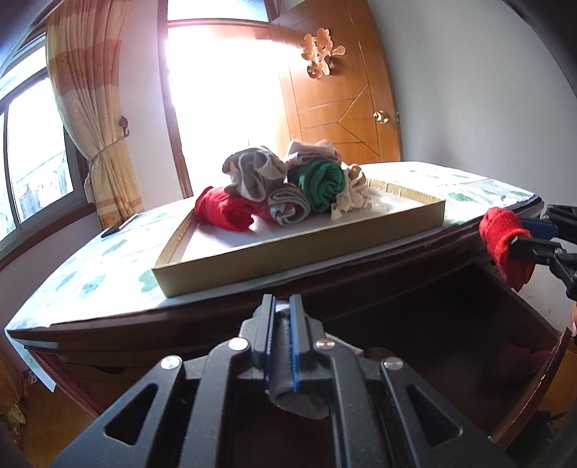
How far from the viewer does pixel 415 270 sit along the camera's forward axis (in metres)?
0.18

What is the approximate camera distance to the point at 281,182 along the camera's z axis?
268 mm

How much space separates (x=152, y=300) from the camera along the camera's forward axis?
16.7cm

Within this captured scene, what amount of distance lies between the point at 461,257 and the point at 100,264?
516 millimetres

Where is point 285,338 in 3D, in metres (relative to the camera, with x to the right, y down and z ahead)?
(0.001, 0.042, 0.095)

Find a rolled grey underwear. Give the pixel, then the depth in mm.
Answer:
(289, 389), 69 mm

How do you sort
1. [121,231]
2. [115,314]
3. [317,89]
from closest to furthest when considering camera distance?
[115,314]
[121,231]
[317,89]

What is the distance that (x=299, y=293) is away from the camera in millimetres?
164

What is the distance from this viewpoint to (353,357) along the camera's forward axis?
0.07 m

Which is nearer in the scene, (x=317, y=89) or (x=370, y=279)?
(x=370, y=279)

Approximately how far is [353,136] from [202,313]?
3.780 ft

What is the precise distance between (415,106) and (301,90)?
713 millimetres

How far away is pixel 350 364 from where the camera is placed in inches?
2.53

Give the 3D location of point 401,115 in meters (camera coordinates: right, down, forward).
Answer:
(0.564, -0.625, 0.800)

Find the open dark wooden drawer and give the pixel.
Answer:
(534, 382)

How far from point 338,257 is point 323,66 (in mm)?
1245

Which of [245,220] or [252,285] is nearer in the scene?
[252,285]

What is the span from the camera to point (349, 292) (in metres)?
0.17

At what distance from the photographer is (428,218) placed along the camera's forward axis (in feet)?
0.64

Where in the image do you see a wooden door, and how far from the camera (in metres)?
(346, 108), 0.963 metres

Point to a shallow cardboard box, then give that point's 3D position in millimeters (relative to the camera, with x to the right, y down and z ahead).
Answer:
[289,252], at (5, 5, 175)
